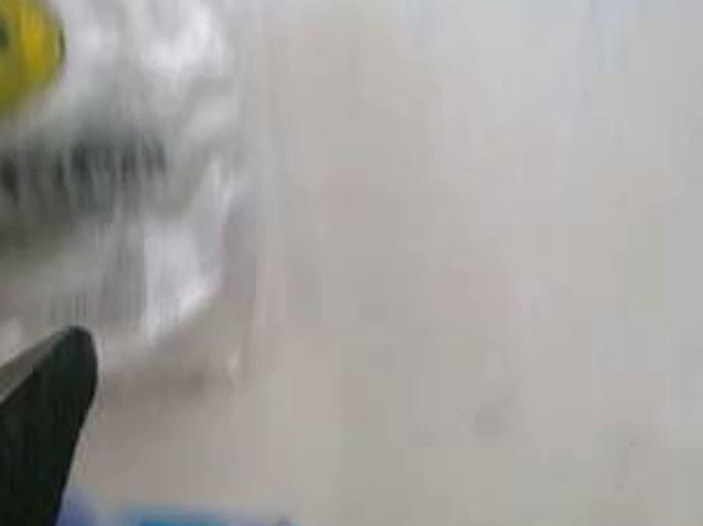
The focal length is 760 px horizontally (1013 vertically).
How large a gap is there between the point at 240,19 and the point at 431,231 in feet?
0.530

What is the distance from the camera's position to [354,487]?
54.4cm

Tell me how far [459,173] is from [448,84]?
0.044 meters

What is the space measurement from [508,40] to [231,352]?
0.768 ft

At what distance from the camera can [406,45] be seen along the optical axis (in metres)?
0.490

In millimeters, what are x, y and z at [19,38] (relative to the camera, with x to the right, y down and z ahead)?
(-189, -95, 429)

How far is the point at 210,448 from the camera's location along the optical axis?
0.526 meters

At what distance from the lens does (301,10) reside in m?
0.480

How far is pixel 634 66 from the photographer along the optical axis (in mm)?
507

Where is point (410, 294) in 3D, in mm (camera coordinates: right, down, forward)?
(40, 17, 521)

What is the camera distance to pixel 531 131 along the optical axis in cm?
50.8

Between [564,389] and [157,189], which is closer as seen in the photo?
[157,189]

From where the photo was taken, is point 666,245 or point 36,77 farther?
point 666,245

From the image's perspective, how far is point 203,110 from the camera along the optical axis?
18.12 inches

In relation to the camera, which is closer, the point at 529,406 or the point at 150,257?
the point at 150,257

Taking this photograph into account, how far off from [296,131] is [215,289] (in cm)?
9.3

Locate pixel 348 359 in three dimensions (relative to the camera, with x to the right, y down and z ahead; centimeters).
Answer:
(-0.3, 5.1, 52.5)

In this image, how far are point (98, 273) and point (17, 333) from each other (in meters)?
0.056

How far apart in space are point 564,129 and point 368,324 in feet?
0.531

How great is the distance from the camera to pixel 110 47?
44.3cm

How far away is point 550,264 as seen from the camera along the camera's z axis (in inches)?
20.76
